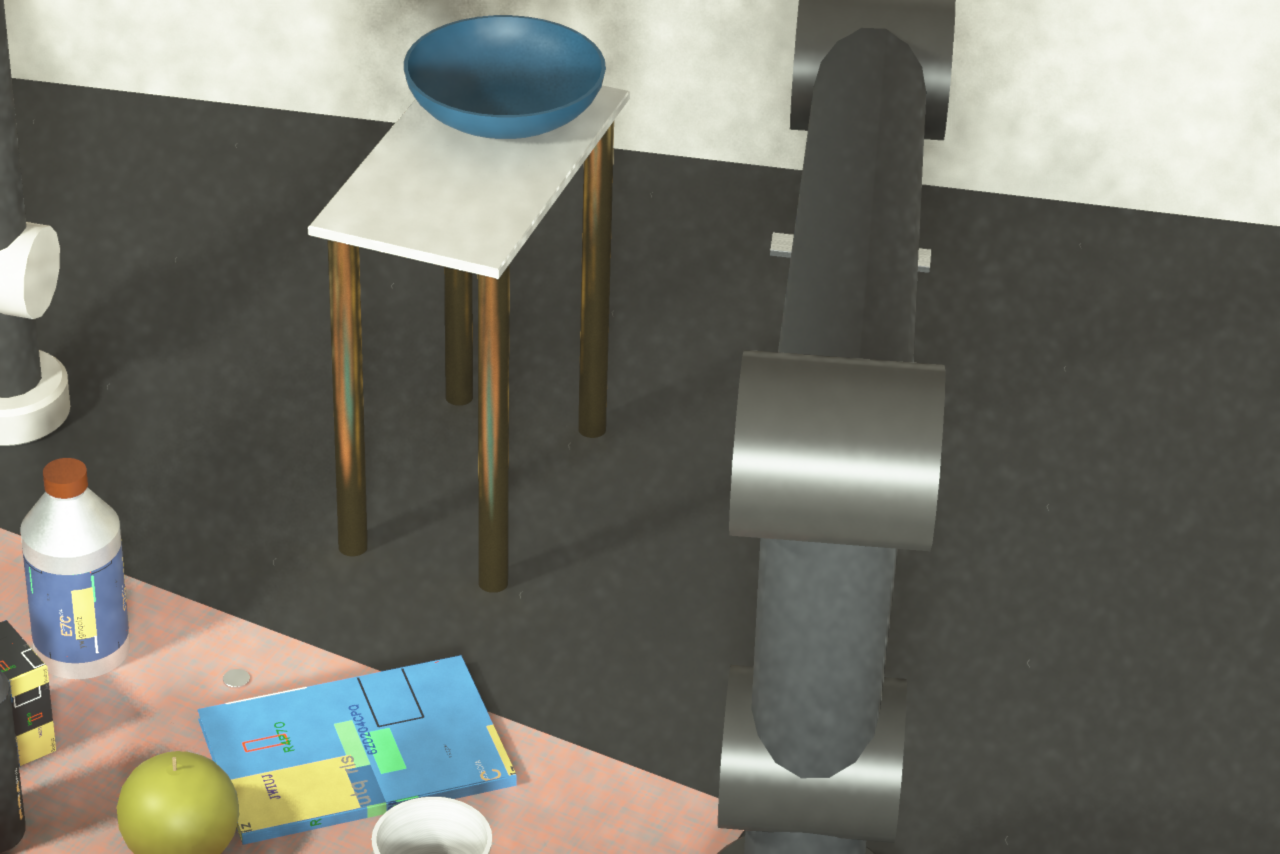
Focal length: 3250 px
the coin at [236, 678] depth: 2.33 metres
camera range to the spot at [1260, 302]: 2.76 metres
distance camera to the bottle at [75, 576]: 2.27 metres
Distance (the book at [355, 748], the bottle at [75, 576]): 0.23 metres
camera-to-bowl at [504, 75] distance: 2.43 metres
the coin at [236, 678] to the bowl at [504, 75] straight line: 0.49 metres
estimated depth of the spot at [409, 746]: 2.27 metres
